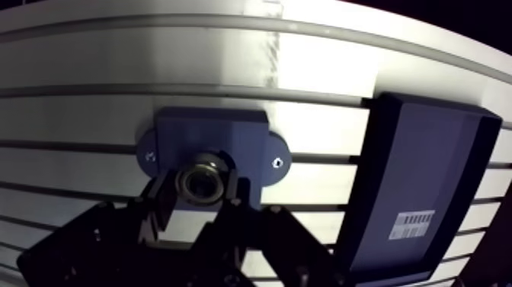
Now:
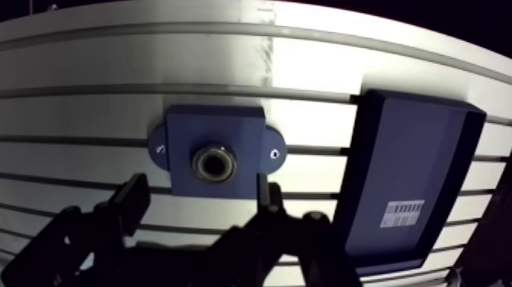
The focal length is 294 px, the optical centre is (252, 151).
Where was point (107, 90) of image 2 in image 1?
[95, 90]
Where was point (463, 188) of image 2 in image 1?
[476, 197]
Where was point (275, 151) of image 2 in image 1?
[278, 160]
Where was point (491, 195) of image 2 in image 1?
[499, 203]
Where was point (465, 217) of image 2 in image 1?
[474, 226]
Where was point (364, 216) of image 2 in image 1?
[373, 228]
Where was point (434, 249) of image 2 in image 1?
[443, 260]
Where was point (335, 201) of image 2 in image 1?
[343, 213]
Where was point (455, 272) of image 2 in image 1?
[459, 281]
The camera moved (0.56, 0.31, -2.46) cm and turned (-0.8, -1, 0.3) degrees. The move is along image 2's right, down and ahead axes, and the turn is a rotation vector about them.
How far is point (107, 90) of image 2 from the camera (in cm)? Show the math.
Match in image 1: (95, 90)
Lens distortion: too large to triangulate
Depth by eye ≈ 23.0 cm
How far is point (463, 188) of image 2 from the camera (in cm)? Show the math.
Match in image 1: (476, 197)
Lens distortion: too large to triangulate
Depth by eye ≈ 29.1 cm
